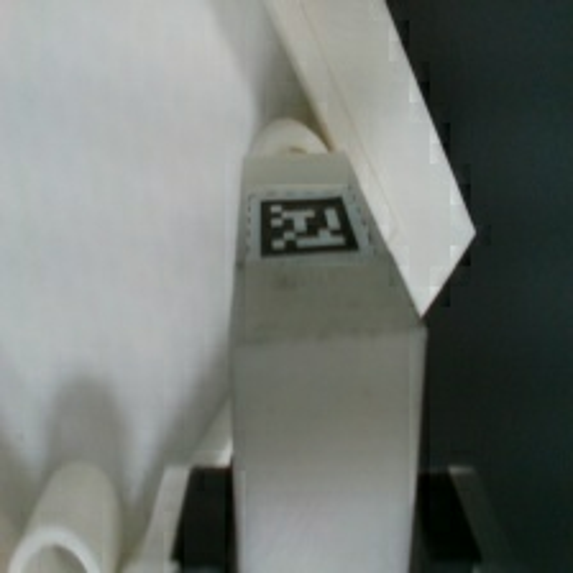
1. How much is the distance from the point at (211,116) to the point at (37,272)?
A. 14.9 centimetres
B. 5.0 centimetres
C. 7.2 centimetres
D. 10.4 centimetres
C
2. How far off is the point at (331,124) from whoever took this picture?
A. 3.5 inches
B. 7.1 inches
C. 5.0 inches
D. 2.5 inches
C
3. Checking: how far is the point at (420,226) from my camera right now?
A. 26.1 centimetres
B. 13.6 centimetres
B
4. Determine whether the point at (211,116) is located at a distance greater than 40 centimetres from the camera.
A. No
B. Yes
A
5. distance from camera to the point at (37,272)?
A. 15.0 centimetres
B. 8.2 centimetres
A
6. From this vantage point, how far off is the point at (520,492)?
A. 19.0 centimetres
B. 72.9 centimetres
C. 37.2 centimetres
A
